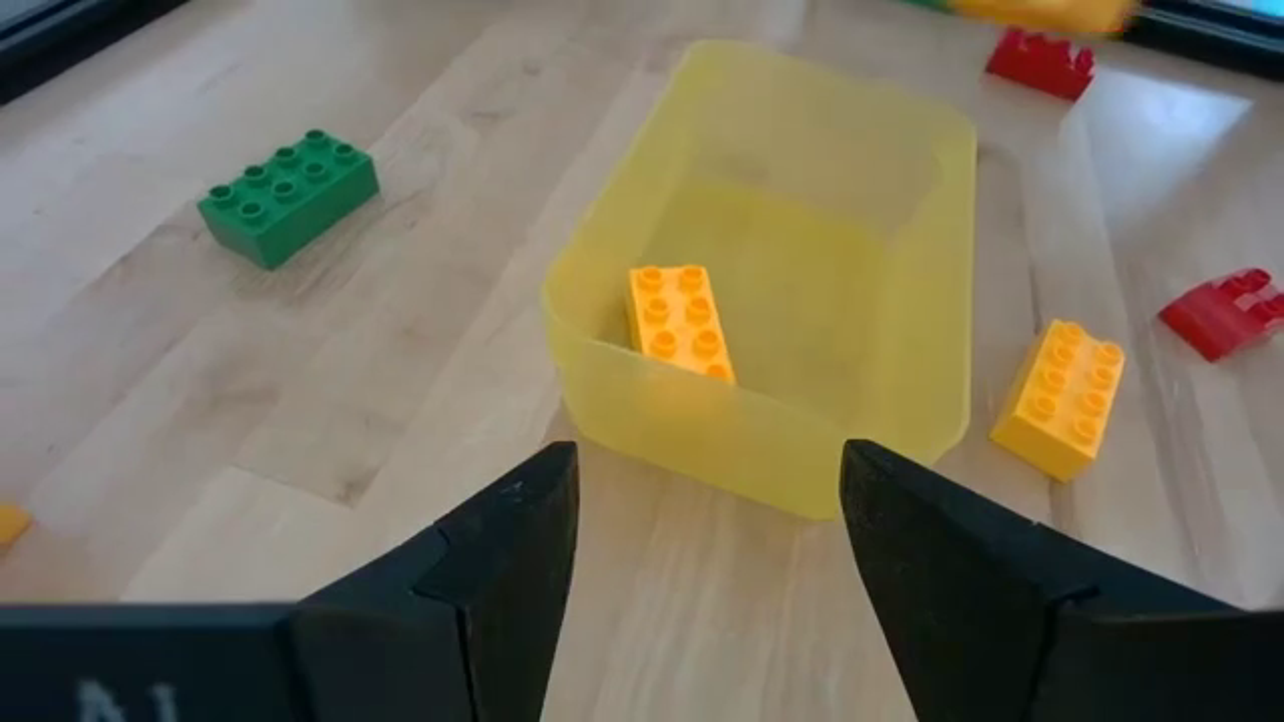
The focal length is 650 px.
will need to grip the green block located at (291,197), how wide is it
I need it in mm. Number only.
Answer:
37
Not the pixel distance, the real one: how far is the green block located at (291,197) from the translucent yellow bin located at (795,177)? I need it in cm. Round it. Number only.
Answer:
22
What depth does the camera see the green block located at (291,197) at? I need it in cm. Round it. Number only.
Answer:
26
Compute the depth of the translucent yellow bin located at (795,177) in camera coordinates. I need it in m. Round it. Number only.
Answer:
0.31
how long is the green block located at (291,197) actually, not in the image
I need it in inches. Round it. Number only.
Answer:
3
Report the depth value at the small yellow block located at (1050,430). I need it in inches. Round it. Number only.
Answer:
9
